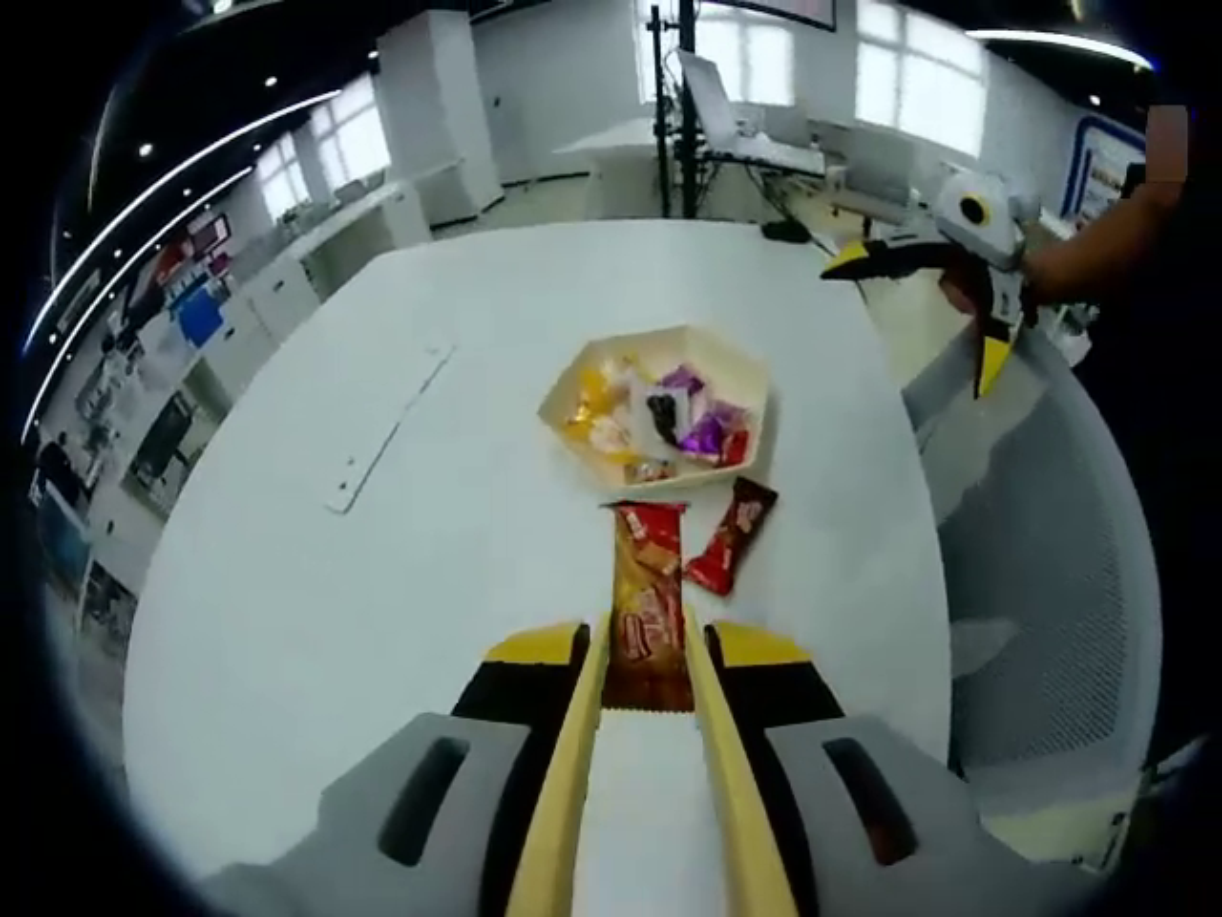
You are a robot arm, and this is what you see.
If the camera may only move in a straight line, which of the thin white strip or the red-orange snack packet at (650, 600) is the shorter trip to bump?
The red-orange snack packet.
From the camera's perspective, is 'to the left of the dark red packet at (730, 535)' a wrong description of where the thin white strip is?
No.
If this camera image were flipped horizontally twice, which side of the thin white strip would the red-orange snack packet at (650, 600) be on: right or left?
Right.
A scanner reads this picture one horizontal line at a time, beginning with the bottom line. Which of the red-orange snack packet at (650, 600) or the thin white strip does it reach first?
The red-orange snack packet.
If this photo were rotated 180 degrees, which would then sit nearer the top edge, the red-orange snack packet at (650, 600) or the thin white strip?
The red-orange snack packet.
